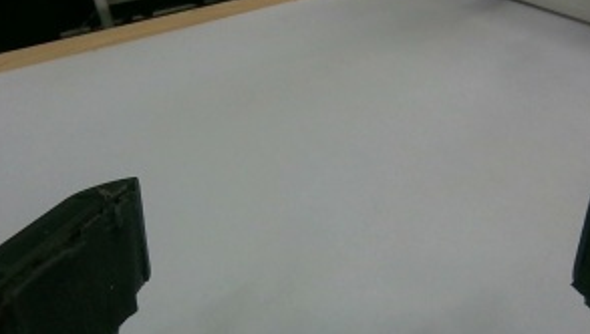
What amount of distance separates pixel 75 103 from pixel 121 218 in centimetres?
26.4

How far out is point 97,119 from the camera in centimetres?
29.2

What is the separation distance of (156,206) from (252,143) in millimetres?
68

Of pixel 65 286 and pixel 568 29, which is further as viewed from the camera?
pixel 568 29

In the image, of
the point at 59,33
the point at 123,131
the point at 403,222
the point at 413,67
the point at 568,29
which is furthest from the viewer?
the point at 59,33

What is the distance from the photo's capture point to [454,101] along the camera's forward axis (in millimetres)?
290

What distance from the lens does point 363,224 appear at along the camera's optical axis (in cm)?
20.8

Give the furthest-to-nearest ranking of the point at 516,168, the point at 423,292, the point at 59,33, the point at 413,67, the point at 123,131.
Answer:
the point at 59,33 > the point at 413,67 > the point at 123,131 > the point at 516,168 > the point at 423,292

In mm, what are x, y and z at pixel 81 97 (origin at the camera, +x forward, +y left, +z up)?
(316, 150, 49)

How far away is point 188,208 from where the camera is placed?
0.223 m

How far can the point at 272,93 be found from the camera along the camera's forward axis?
12.13 inches

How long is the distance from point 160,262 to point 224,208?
42mm

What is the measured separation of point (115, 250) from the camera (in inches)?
3.10

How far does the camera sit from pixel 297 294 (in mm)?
179

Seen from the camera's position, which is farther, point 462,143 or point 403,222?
point 462,143

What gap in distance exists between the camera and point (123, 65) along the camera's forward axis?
1.160 ft

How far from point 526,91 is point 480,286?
0.179 metres

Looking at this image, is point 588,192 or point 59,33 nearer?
point 588,192

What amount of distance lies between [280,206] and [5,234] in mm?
133

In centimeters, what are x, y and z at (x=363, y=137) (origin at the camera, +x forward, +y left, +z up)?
(26.2, -4.2, 1.7)

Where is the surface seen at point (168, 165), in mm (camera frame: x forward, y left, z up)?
(251, 71, 0)

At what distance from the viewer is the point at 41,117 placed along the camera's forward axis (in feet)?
0.976

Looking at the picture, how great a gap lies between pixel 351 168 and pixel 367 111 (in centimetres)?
5.9
